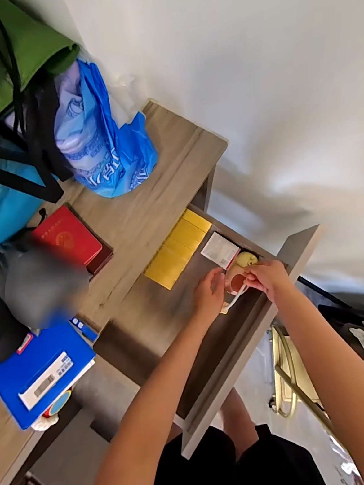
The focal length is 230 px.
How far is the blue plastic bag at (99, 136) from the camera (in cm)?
41.0
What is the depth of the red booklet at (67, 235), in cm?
48.1
